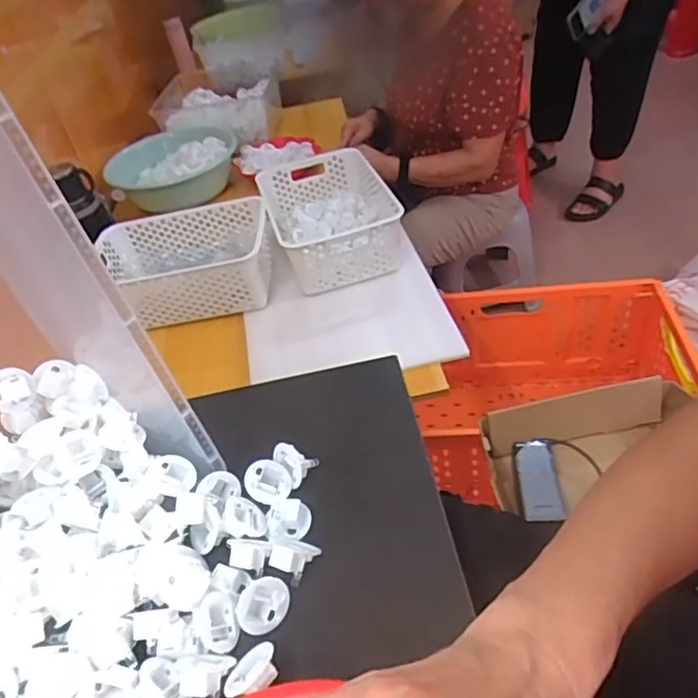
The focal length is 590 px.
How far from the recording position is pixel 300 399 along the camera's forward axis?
48.7cm

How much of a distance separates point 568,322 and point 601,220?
0.958 m

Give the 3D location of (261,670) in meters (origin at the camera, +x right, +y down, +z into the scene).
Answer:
(-0.047, 0.173, 0.317)

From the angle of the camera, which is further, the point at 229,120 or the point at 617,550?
the point at 229,120

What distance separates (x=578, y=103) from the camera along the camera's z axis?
2.467 m

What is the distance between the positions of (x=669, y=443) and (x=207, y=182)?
1189mm

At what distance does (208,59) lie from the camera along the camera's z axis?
200.0 cm

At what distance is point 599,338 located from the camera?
54.32 inches

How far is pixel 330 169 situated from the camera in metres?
1.200

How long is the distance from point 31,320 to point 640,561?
0.433m

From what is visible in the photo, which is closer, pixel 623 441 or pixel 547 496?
pixel 547 496

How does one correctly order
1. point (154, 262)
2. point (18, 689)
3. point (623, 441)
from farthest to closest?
point (154, 262) > point (623, 441) > point (18, 689)

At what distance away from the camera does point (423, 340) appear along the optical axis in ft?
3.118

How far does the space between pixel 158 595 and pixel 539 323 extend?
1192 millimetres

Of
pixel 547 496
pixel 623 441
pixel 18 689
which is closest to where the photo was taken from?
pixel 18 689

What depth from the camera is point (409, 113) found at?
53.62 inches

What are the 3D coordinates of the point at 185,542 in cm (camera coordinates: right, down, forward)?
(-10.9, 12.9, 39.3)

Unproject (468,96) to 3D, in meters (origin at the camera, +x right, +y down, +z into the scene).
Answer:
(0.248, -0.527, 1.232)

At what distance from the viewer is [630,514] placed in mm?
302

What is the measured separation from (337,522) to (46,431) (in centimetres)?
22.8

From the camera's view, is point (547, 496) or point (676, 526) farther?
point (547, 496)

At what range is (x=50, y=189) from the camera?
0.307 metres

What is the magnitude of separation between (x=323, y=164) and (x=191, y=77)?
3.805ft
